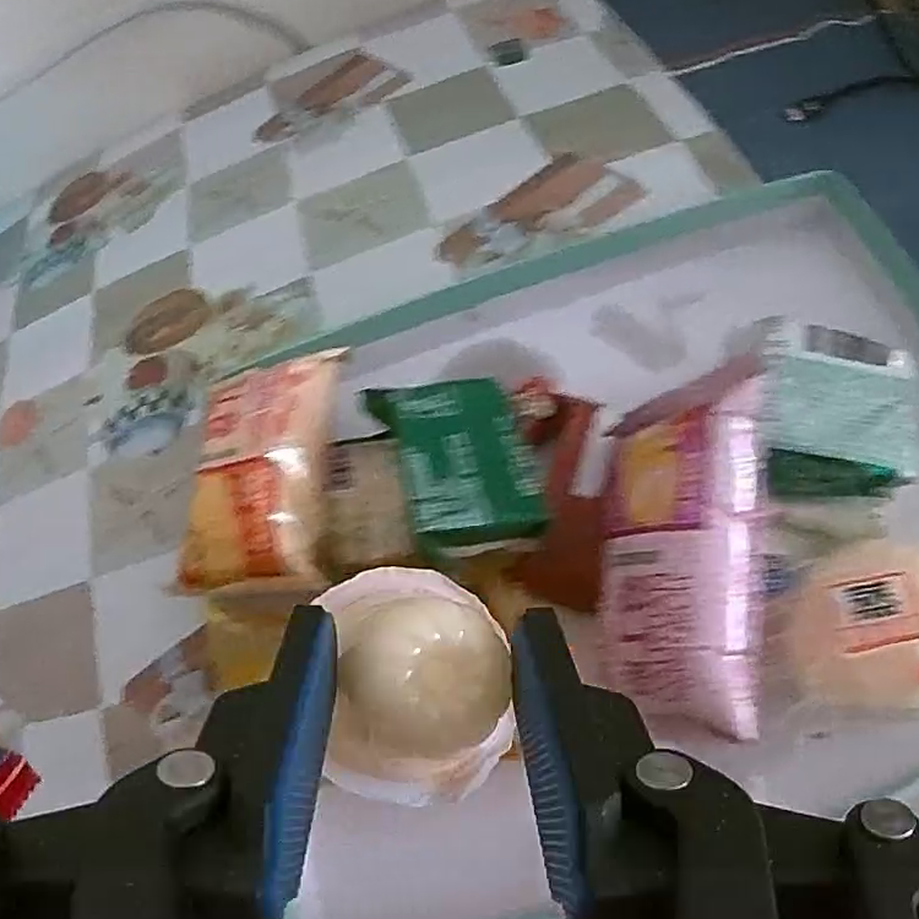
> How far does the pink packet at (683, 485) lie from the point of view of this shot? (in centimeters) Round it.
19
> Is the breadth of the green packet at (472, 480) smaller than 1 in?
no
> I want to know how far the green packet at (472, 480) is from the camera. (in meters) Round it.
0.23
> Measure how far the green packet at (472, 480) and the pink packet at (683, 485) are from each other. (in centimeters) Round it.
7
